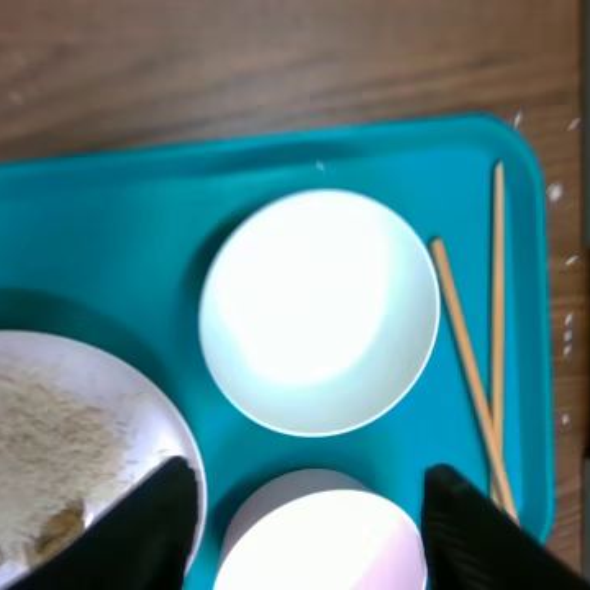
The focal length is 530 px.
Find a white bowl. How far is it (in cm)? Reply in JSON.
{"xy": [318, 300], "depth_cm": 29.8}
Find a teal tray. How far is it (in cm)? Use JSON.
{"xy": [64, 245], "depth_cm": 26.0}
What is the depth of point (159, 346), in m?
0.281
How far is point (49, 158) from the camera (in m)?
0.255
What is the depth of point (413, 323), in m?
0.279
